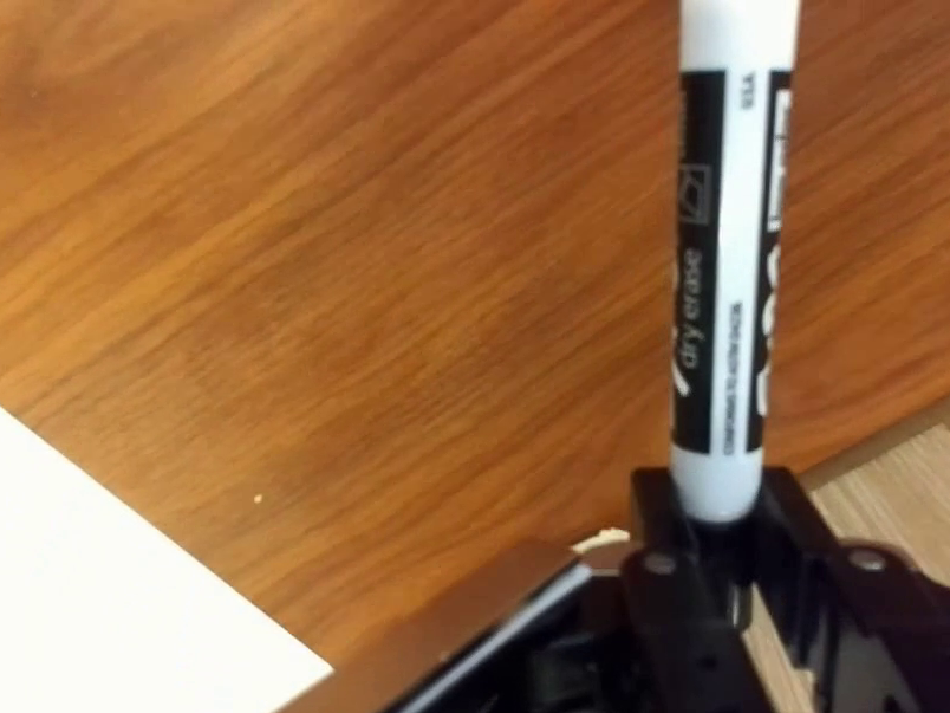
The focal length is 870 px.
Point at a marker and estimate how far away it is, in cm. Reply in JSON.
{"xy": [731, 261], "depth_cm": 13.1}
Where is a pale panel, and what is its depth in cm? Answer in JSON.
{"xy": [909, 484], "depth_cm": 25.7}
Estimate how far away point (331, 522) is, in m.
0.27
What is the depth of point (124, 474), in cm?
25.1
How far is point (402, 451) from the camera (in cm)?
25.5
